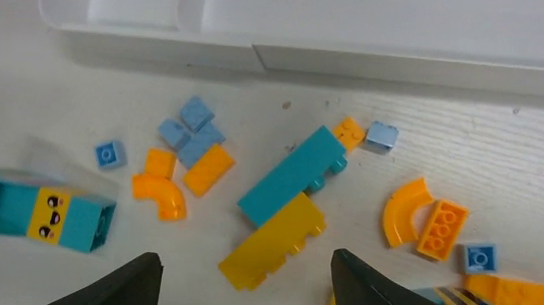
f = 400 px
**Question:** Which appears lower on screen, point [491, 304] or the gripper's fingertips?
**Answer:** Point [491, 304] is lower in the image.

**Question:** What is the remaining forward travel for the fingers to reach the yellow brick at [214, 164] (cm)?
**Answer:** 9.7 cm or so.

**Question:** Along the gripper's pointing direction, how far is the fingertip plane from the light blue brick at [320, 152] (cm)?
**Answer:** Close to 7.6 cm.

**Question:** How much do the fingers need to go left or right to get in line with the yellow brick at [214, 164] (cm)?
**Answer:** Estimate: 2.2 cm left.

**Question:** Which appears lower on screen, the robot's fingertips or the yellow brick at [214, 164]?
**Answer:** The robot's fingertips are lower in the photo.

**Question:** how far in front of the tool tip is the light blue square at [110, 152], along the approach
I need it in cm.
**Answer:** Roughly 11.0 cm ahead of the tips.

